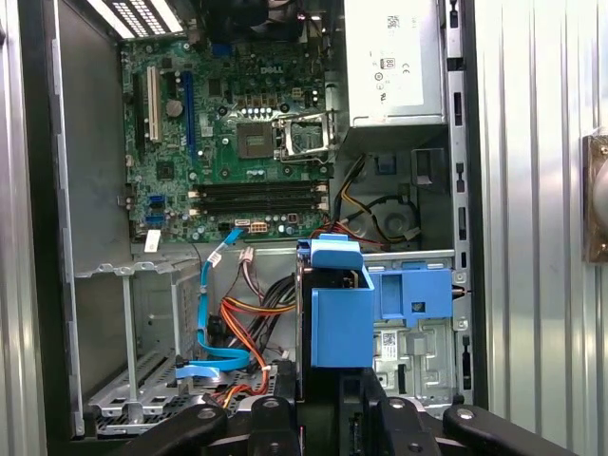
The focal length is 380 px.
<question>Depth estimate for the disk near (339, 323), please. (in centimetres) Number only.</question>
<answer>11.9</answer>
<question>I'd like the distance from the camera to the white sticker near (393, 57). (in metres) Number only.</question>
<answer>0.307</answer>
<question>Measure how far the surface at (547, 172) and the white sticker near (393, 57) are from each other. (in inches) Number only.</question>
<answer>11.4</answer>
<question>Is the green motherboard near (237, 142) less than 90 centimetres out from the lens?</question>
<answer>yes</answer>
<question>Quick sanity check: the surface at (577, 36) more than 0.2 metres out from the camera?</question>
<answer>yes</answer>
